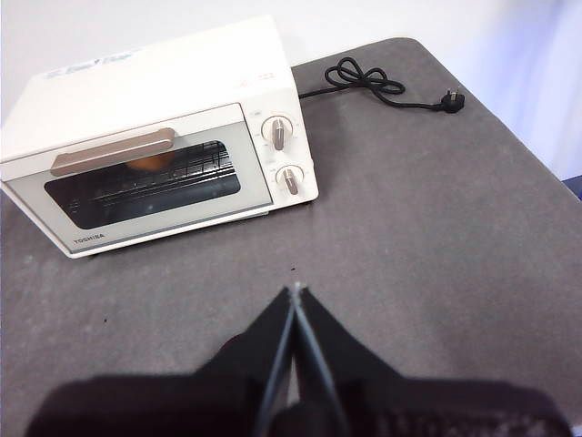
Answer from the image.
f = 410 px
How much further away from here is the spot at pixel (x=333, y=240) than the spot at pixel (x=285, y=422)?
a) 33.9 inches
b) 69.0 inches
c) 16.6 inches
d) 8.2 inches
c
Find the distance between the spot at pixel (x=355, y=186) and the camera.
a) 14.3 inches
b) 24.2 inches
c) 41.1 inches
b
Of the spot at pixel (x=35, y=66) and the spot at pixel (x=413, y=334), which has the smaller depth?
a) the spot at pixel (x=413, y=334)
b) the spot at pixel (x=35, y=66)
a
